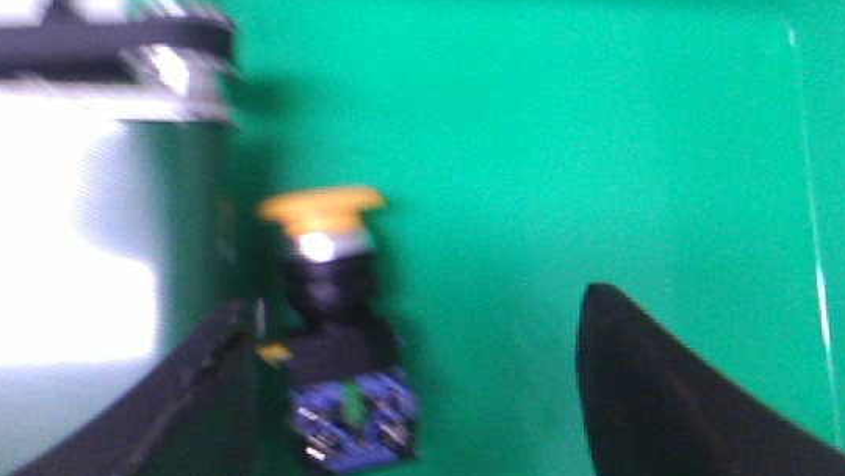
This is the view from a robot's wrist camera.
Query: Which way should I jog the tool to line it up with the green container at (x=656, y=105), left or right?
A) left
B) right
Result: B)
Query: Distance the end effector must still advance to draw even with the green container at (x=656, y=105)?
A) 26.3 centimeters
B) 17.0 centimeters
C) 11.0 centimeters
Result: B)
